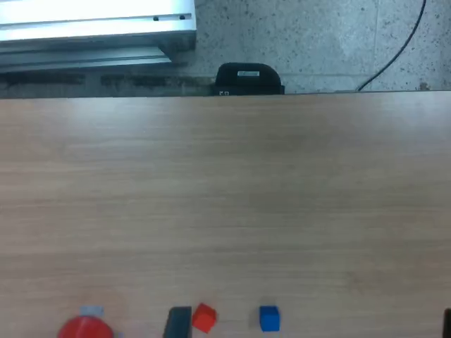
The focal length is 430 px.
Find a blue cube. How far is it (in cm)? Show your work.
Pixel: (270, 317)
Opposite edges: (259, 318), (280, 318)
Size in the image = 280 - 259 = 21 px
Physical size ≈ 2.9 cm
Depth = focal length · physical size / size in the image = 430 · 2.9 / 21 = 59.4 cm
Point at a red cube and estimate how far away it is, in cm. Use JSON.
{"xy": [204, 317], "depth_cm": 60.3}
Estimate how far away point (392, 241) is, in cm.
62.7
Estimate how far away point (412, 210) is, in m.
0.620
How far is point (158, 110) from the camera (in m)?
0.568
